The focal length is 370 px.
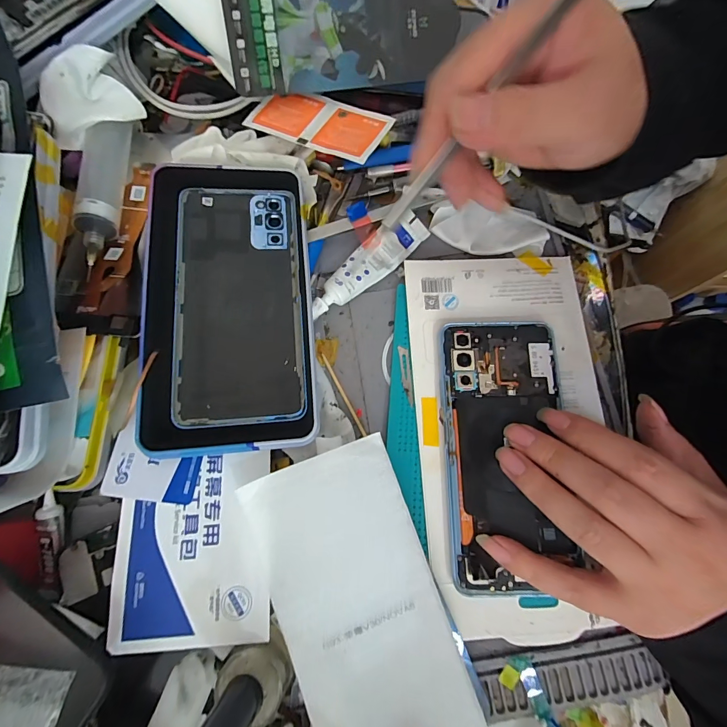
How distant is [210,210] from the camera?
0.246m

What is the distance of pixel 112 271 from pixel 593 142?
0.281 meters

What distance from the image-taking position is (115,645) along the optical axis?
184 millimetres

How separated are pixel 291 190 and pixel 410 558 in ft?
0.812

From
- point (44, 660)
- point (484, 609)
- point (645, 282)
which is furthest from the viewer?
point (645, 282)

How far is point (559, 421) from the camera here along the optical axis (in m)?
0.210

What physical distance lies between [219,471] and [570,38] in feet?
0.876

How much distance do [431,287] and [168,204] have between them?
0.185 metres

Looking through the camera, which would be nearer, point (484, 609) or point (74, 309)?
point (484, 609)

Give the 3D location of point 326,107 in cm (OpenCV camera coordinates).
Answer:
(-2.7, -18.7, 26.9)

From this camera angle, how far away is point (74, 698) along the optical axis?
157 millimetres

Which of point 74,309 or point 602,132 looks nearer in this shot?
point 602,132

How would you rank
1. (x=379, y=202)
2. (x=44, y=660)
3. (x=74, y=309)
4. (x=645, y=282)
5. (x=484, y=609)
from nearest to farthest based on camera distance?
(x=44, y=660), (x=484, y=609), (x=74, y=309), (x=379, y=202), (x=645, y=282)

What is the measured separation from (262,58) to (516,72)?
0.189m

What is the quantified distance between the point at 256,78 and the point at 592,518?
0.345 metres

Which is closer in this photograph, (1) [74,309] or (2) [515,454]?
(2) [515,454]

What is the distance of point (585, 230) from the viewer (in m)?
0.284

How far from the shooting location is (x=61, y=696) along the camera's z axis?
6.14 inches

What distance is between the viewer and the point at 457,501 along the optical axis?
217 mm

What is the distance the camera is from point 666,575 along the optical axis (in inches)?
6.83

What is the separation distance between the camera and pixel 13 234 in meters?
0.170

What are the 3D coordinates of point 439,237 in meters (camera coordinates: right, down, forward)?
(0.057, -0.093, 0.272)

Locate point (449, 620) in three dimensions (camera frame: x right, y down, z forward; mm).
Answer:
(47, 141, 202)
